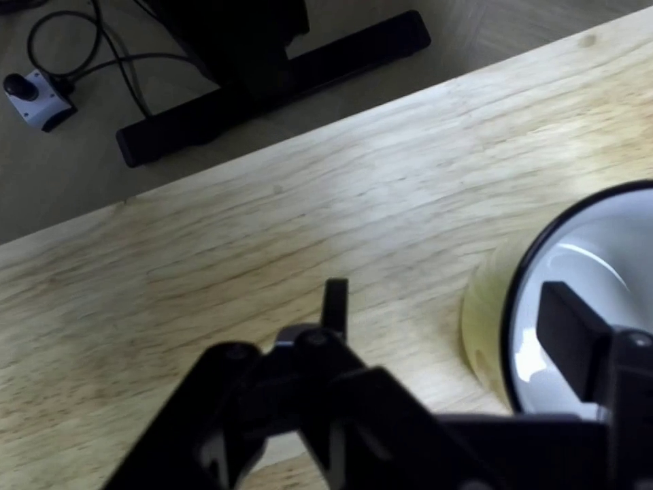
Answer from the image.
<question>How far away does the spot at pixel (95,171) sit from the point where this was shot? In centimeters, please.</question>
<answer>Looks like 99.4 centimeters.</answer>
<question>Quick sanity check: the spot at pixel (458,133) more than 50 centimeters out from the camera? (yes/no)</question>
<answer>No</answer>
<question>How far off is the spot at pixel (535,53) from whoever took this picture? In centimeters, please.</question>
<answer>23.1 centimeters, roughly.</answer>
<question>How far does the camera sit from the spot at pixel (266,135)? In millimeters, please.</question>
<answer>Roughly 963 millimeters.</answer>
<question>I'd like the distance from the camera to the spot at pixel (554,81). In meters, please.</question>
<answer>It's about 0.230 meters away.</answer>
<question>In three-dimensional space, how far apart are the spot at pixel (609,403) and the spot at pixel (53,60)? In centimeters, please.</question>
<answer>I'd say 116.0 centimeters.</answer>
